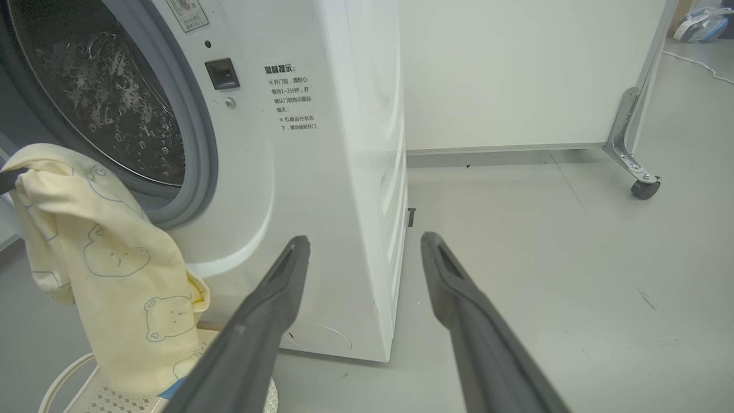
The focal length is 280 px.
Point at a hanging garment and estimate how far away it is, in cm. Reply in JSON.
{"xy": [109, 258], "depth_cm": 29.2}
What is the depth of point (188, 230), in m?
0.359
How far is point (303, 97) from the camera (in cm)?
19.9
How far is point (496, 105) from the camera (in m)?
0.769
